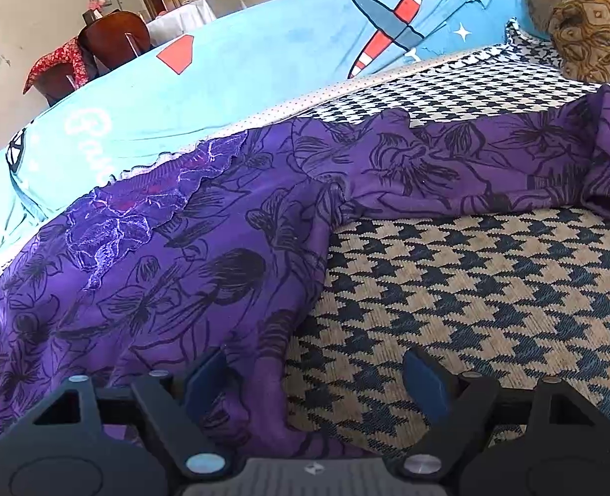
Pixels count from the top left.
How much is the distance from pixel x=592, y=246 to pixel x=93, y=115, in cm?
59.2 centimeters or so.
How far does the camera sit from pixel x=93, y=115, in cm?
About 45.9 centimeters from the camera.
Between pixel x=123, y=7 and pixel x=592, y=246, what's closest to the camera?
That would be pixel x=592, y=246.
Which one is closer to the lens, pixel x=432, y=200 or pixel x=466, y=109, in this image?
That's pixel x=432, y=200.
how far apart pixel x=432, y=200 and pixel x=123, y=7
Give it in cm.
I'd say 327.2 centimeters.
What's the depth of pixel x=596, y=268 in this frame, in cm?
Its depth is about 14.8 centimeters.
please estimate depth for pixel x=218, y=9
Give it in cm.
It's 166.5 centimeters away.
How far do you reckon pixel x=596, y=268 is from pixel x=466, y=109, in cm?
That's roughly 22.6 centimeters.
